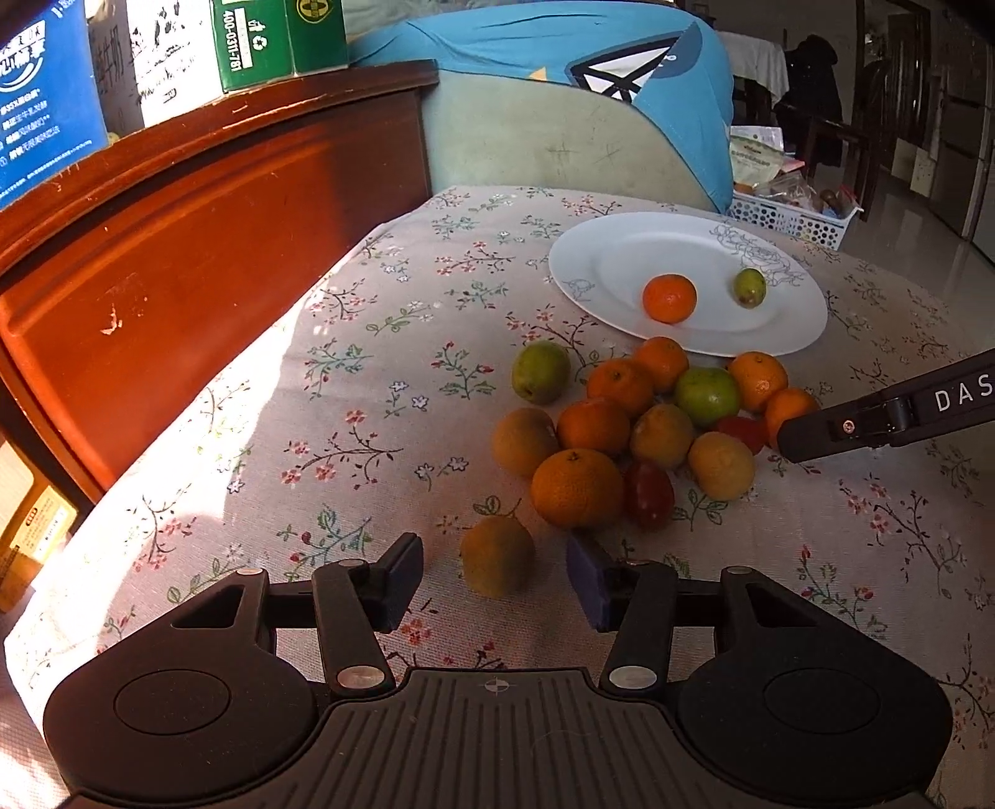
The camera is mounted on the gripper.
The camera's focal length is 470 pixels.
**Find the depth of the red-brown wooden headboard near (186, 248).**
about 0.226 m

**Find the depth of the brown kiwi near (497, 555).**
about 0.147 m

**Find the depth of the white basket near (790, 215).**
about 0.980 m

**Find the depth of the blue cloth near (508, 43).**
about 0.340 m

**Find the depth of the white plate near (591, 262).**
about 0.314 m

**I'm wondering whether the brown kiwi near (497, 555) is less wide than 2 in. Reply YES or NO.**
YES

